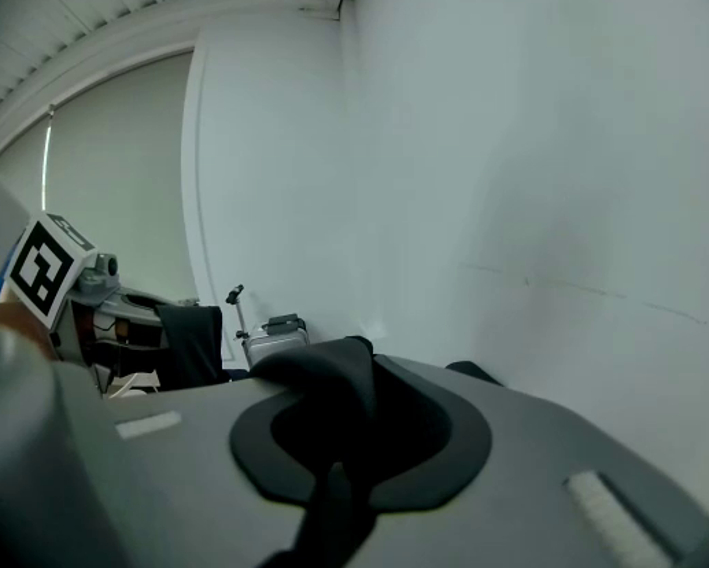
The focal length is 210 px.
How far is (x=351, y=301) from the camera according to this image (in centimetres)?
140.3

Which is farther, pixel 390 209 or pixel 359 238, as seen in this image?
pixel 359 238

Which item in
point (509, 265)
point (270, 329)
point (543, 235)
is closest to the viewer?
point (543, 235)

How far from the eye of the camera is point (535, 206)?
30.2 centimetres

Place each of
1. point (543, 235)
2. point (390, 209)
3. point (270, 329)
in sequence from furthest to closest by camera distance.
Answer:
point (270, 329), point (390, 209), point (543, 235)

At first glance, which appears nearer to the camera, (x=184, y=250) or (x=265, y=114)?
(x=265, y=114)

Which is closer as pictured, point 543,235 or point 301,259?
point 543,235

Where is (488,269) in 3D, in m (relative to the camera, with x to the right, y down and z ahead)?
(0.333, -0.030, 0.453)

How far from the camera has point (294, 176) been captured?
1.117 m

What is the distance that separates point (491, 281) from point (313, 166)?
1.143 m

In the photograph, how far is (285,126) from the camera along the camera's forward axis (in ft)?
3.352

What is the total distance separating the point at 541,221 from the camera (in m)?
0.300

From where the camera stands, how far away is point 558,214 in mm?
262

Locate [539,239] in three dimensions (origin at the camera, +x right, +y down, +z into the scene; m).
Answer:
(0.364, -0.080, 0.312)

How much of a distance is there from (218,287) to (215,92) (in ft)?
4.055

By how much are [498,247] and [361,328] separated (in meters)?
1.138

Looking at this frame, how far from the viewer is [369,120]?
89.7 cm

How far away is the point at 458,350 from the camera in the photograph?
2.000ft

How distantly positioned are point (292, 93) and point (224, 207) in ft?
2.717

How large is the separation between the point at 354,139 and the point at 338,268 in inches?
32.45

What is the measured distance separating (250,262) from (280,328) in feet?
1.434

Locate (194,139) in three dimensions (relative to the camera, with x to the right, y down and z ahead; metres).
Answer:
(-0.993, -0.837, 0.907)

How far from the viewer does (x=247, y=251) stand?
3.834 feet
